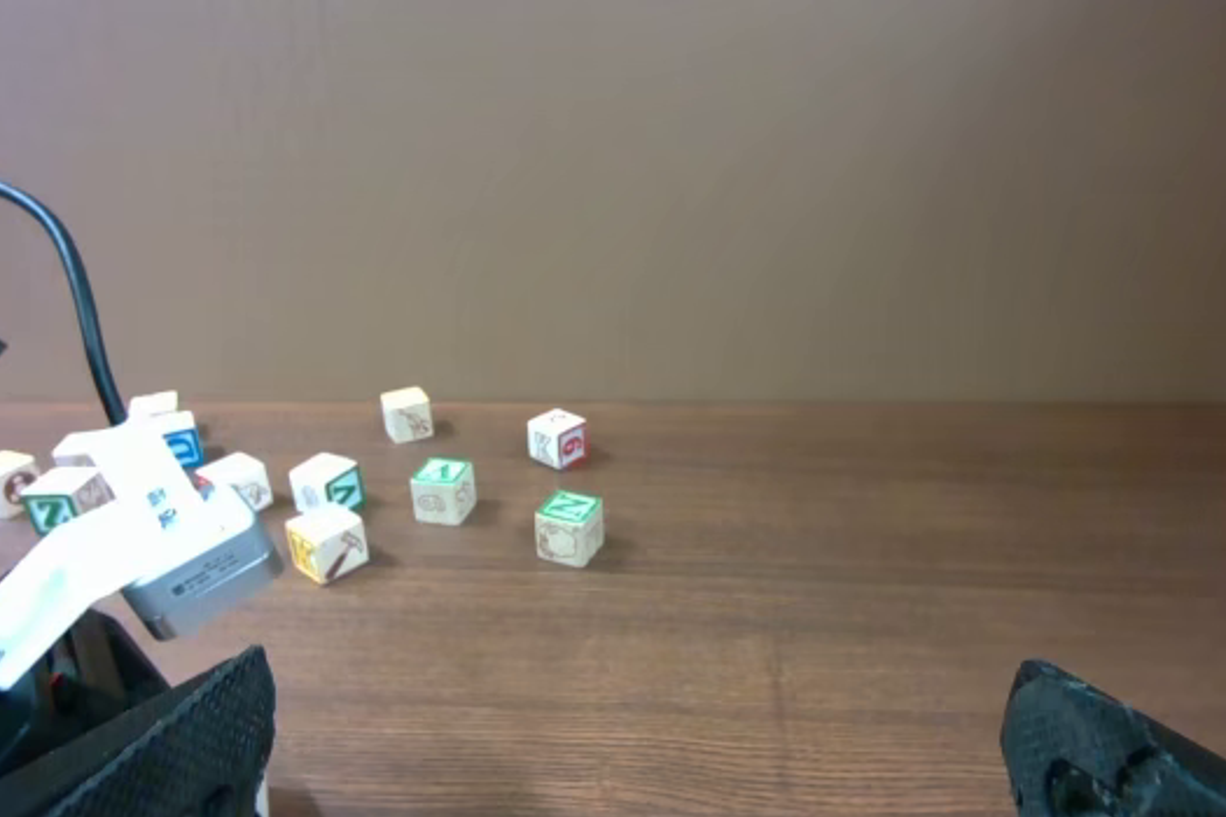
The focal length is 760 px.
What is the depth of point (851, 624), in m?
0.38
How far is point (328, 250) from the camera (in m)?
0.59
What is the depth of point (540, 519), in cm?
42.7
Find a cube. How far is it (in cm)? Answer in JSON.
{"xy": [570, 514], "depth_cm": 42.5}
